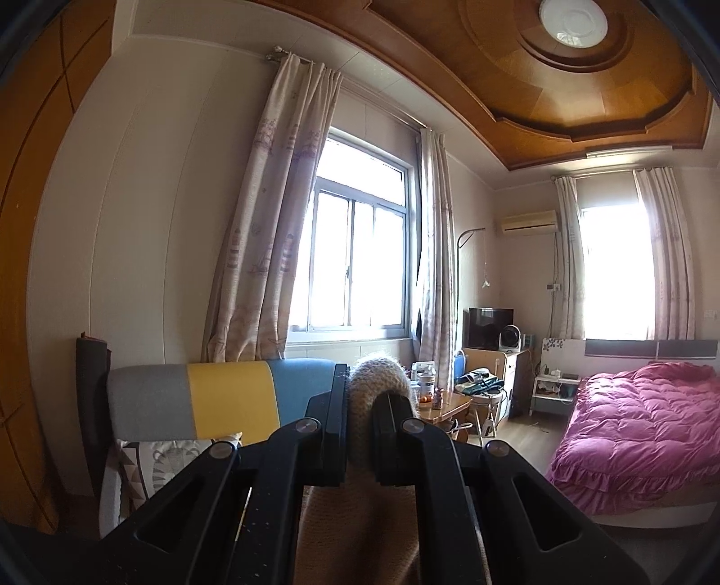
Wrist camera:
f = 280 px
Of the surface at (382, 117) and the surface at (516, 408), the camera is closer to the surface at (382, 117).
The distance from the camera to the surface at (530, 245) comes out to 2.87 metres.
The surface at (163, 214) sits 1.01 metres from the camera.
